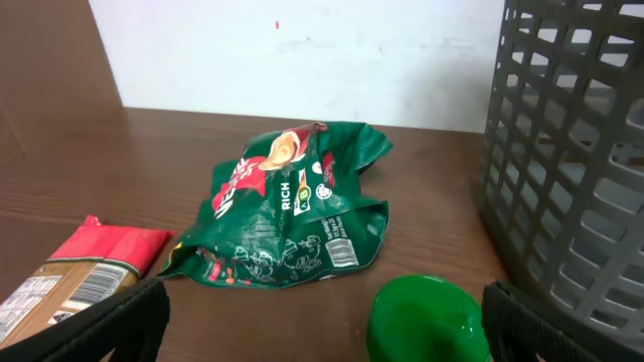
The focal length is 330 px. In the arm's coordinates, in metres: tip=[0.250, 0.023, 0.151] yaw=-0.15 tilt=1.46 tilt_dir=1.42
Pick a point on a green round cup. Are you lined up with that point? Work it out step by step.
Green round cup: pixel (426, 328)
Where the gripper would land if lowered vertically: below the picture
Gap right in the picture ≈ 0.058 m
Gap up in the picture ≈ 0.046 m
Picture right, in the arm's axes = (cos(yaw), sin(yaw)) = (cos(-0.15), sin(-0.15)) = (0.989, -0.149)
Picture up, in the arm's axes = (-sin(yaw), cos(yaw)) = (0.149, 0.989)
Move = gap right · picture right + gap up · picture up = 0.058 · (0.989, -0.149) + 0.046 · (0.149, 0.989) = (0.064, 0.037) m
New position = tip + move = (0.250, 0.023) + (0.064, 0.037) = (0.314, 0.060) m
Distance to move = √(0.064² + 0.037²) = 0.074 m
Lined up (within 0.02 m)? 0.074 ≥ 0.02, so no
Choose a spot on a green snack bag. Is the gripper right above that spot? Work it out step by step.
Green snack bag: pixel (287, 230)
Where the gripper would land if lowered vertically: below the picture
Gap right in the picture ≈ -0.029 m
Gap up in the picture ≈ 0.146 m
Picture right, in the arm's axes = (cos(yaw), sin(yaw)) = (cos(-0.15), sin(-0.15)) = (0.989, -0.149)
Picture up, in the arm's axes = (-sin(yaw), cos(yaw)) = (0.149, 0.989)
Move = gap right · picture right + gap up · picture up = -0.029 · (0.989, -0.149) + 0.146 · (0.149, 0.989) = (-0.007, 0.149) m
New position = tip + move = (0.250, 0.023) + (-0.007, 0.149) = (0.243, 0.172) m
Distance to move = √((-0.007)² + 0.149²) = 0.149 m
Lined up (within 0.02 m)? 0.149 ≥ 0.02, so no
